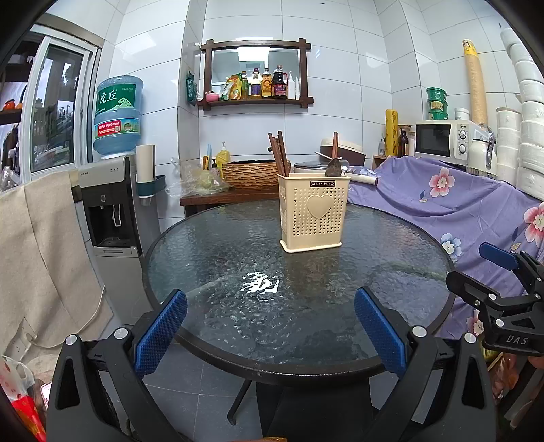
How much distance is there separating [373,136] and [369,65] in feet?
2.051

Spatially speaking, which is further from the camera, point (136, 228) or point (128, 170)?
point (136, 228)

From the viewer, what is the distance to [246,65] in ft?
3.711

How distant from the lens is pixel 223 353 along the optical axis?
20.3 centimetres

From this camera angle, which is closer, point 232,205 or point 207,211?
point 207,211

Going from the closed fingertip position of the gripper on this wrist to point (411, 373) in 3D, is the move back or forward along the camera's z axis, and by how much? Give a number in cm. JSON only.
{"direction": "back", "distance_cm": 8.6}

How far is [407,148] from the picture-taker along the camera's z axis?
1.084m

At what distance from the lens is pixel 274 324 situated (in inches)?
9.99

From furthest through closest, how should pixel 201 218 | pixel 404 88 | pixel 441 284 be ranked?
pixel 404 88 > pixel 201 218 > pixel 441 284

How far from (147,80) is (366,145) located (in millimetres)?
1548

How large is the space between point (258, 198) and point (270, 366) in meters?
0.866

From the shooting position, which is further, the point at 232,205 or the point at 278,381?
the point at 232,205

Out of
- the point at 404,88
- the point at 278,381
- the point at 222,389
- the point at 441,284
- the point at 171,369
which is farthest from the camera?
the point at 404,88

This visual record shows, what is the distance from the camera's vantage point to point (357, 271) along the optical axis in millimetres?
363

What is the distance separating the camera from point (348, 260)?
405mm

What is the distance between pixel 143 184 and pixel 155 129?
0.346 meters

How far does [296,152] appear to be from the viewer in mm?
1386

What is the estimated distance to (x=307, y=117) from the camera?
1300 millimetres

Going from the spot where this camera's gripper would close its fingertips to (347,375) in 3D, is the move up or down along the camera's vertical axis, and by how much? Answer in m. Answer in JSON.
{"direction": "down", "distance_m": 0.121}

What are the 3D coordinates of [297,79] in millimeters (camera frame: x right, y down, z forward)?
(183, -1050, 1187)

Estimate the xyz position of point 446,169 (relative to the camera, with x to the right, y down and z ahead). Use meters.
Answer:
(0.855, -0.288, 0.726)

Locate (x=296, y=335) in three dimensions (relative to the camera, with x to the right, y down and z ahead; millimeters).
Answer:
(31, 133, 234)

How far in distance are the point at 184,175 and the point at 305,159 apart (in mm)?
831

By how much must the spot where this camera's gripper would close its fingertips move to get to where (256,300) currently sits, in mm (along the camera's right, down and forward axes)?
(-22, 73, 170)

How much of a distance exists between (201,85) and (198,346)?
151.8cm

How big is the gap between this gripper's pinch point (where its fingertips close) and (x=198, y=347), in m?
0.159

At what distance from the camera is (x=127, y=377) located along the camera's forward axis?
43 millimetres
